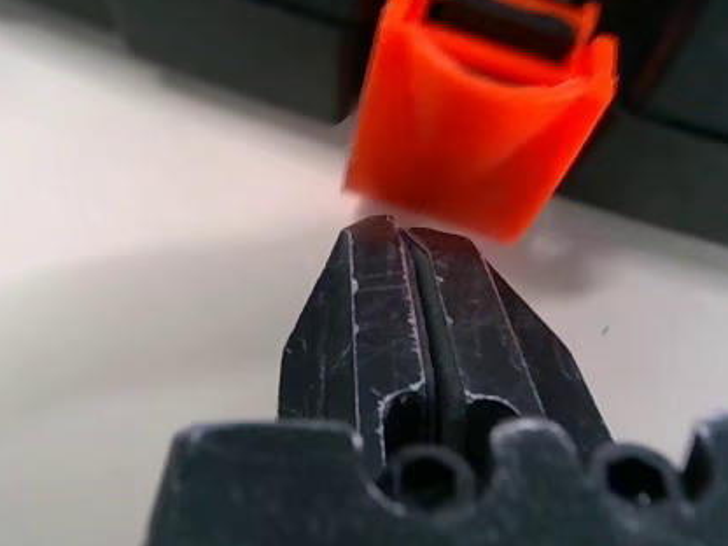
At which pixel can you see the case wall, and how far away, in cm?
(237,44), 10.3 cm

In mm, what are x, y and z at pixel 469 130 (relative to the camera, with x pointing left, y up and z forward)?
(-13, 18, 86)

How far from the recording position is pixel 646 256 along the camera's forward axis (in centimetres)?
11.5

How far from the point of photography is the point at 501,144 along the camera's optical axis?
0.283 feet

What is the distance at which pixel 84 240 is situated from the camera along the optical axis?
0.101 meters

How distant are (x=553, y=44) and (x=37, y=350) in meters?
0.081

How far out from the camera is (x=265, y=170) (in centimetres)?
11.1

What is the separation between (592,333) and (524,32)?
4.8cm

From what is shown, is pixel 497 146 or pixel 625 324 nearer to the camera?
pixel 497 146

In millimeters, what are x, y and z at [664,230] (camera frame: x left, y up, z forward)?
(-50, 7, 117)

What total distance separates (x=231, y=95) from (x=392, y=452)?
0.075m

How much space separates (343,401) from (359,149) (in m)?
0.047

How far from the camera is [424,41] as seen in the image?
80 millimetres

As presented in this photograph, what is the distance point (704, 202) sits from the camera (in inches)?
4.17

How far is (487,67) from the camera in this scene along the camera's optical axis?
0.084m

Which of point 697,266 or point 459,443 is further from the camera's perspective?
point 697,266

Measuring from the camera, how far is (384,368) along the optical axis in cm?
6.4

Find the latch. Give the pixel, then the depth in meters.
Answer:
[478,130], 0.085 meters
